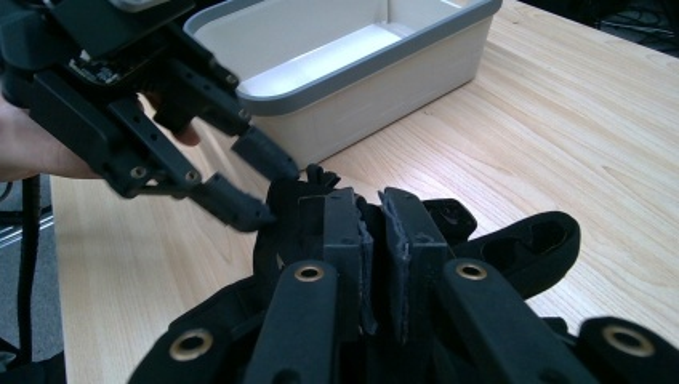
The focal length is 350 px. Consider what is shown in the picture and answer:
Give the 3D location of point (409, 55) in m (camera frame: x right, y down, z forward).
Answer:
(0.056, -0.110, 0.279)

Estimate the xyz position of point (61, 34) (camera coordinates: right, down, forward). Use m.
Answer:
(-0.102, -0.058, 0.127)

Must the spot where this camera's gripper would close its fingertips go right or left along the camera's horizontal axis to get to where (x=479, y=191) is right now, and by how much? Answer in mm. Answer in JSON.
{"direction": "right", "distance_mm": 106}

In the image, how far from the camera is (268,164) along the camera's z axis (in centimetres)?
20.5

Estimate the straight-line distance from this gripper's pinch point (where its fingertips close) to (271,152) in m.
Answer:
0.106

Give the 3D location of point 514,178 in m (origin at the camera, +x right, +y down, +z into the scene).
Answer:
(0.145, -0.011, 0.287)

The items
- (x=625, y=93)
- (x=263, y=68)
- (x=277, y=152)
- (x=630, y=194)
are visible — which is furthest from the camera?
(x=263, y=68)

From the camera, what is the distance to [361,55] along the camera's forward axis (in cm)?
42.5

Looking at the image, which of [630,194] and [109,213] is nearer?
[630,194]

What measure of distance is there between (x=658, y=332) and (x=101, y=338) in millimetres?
359

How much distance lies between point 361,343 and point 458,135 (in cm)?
28.2

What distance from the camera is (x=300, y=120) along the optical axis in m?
0.267

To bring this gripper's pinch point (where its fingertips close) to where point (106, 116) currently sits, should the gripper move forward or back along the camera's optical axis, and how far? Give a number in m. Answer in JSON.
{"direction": "forward", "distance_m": 0.036}

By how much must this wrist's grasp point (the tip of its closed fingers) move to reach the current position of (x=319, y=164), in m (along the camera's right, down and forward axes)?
(-0.027, -0.032, 0.209)

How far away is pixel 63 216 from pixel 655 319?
0.462m

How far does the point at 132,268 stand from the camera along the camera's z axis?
27.5 cm

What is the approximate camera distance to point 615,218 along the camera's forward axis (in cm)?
25.4

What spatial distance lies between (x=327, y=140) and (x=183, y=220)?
14.2 cm

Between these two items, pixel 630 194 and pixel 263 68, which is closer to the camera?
pixel 630 194

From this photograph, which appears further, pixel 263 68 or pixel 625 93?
pixel 263 68

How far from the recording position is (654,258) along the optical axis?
0.233 m

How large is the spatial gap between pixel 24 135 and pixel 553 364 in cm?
21.8

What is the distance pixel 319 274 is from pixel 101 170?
0.407ft

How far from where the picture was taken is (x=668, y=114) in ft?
1.017

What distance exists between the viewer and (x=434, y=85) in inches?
13.20

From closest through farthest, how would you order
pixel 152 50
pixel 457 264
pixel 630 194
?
pixel 457 264 < pixel 152 50 < pixel 630 194

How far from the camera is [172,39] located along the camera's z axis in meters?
0.184
